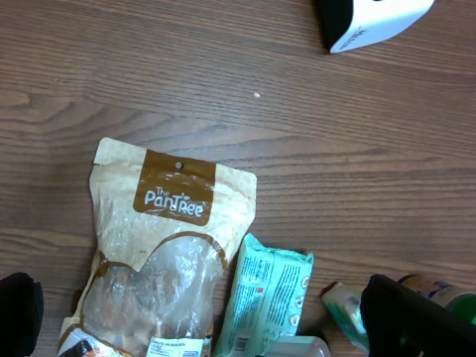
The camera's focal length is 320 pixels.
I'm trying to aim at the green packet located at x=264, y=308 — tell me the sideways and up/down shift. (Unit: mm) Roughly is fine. 70mm to the right; 176mm down.
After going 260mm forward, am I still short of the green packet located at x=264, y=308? No.
